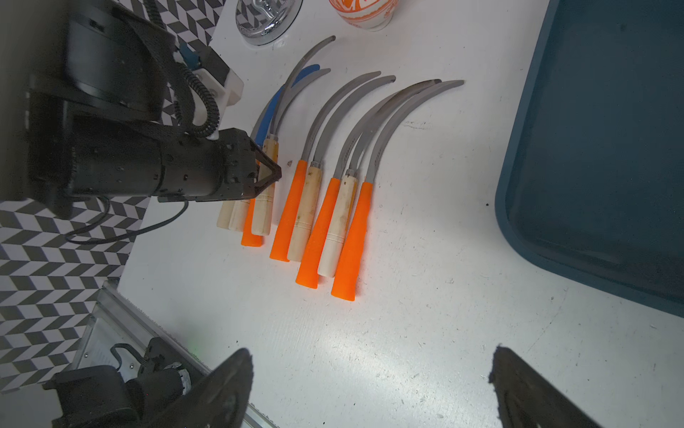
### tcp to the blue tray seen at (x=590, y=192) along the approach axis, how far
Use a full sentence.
Along the gripper's pointing direction, the blue tray seen at (x=590, y=192) lies ahead of the fingertips by 15.9cm.

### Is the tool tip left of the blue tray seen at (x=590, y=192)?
yes

